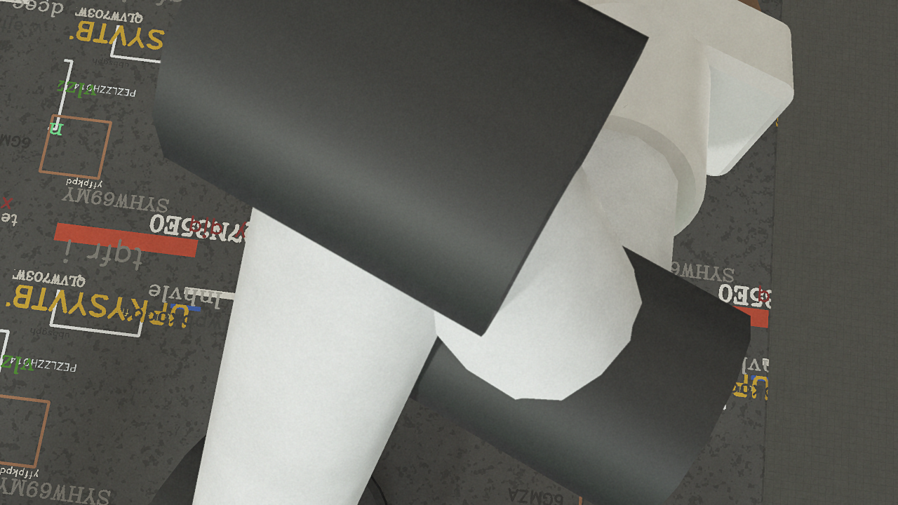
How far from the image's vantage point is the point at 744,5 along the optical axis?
36.8 cm

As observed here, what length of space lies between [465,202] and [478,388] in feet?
0.308

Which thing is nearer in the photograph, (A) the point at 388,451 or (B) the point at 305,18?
(B) the point at 305,18

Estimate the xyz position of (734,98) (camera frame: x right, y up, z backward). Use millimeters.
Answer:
(107, 58, -349)

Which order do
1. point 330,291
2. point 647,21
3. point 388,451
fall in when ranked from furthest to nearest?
point 388,451 > point 647,21 > point 330,291

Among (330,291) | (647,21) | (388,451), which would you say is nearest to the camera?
(330,291)

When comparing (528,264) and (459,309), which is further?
(528,264)

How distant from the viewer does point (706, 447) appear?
535 mm

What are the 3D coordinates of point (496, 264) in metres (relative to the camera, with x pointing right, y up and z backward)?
(0.008, -0.002, -0.161)

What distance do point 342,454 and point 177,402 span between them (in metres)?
0.316

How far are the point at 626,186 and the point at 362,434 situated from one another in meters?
0.107

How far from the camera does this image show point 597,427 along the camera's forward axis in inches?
9.22

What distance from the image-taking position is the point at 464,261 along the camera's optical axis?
16.4 cm

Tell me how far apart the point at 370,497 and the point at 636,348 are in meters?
0.291

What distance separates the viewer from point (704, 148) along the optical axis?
30.6cm

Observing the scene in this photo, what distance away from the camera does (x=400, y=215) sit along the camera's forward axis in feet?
0.537

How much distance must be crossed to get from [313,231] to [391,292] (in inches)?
0.94

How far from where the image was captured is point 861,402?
4.853 ft

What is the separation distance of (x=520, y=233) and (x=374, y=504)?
363mm

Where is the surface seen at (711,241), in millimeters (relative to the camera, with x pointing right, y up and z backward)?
(159, 7, -564)

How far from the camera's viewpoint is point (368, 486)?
49.2 centimetres

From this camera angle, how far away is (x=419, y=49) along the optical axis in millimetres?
158

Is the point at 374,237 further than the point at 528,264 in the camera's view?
No
